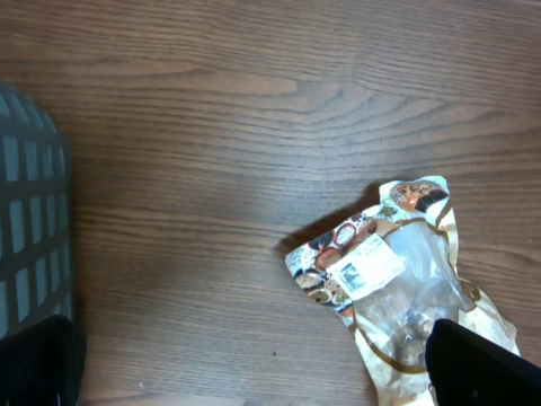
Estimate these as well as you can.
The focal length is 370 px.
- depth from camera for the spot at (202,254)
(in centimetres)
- Roughly 31.4 cm from the viewpoint.
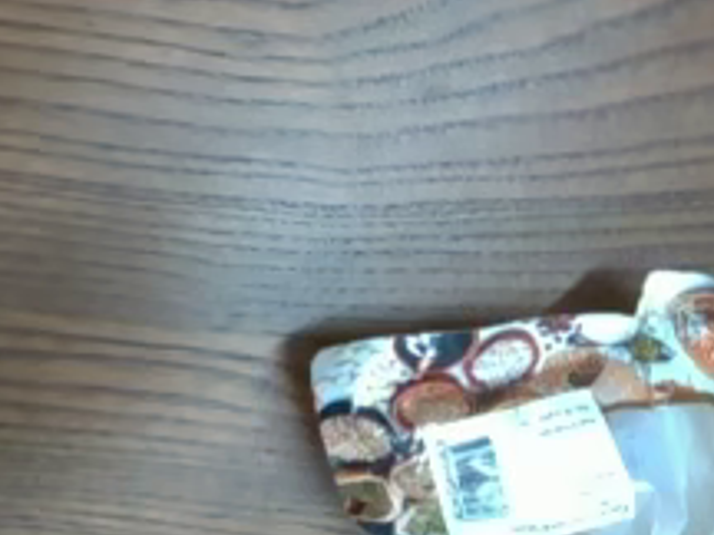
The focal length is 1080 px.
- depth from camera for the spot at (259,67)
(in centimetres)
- Roughly 31.1 cm from the viewpoint.
